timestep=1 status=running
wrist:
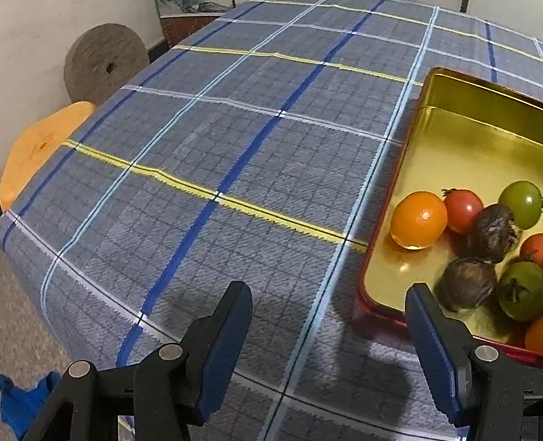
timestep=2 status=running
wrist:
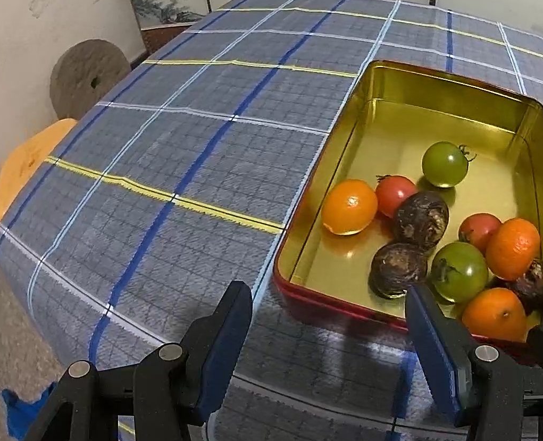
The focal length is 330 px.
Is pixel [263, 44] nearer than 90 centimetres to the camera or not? yes
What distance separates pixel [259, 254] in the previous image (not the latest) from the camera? 21.5 centimetres
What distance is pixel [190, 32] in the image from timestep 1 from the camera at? 145.3 centimetres
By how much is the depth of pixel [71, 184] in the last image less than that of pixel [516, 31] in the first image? 10.3 centimetres
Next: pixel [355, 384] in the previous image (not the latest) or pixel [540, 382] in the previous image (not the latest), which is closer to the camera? pixel [540, 382] in the previous image (not the latest)
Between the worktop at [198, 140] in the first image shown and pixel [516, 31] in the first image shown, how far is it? 60.7 centimetres
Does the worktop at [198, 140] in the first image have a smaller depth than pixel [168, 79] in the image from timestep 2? yes
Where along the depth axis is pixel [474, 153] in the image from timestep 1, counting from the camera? 24.1 centimetres
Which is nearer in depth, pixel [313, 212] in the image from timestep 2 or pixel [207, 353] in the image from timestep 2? pixel [207, 353] in the image from timestep 2
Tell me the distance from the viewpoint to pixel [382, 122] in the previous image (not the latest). 27.7 centimetres
